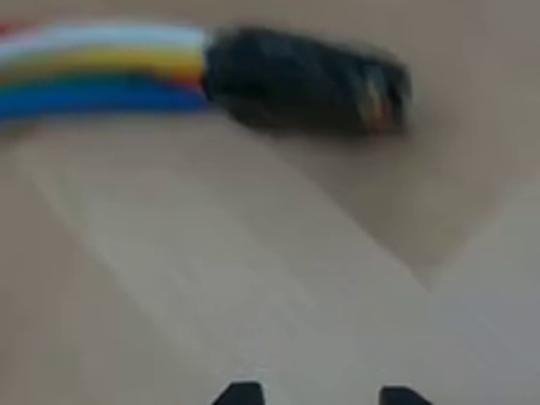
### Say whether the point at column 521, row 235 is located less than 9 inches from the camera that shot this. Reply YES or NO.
YES

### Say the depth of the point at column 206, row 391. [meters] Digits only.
0.156

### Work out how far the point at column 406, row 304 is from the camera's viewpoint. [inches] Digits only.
5.9

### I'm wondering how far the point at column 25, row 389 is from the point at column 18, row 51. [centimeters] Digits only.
8.8

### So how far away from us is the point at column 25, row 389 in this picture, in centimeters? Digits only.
17.2

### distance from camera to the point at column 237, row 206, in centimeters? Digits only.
17.1

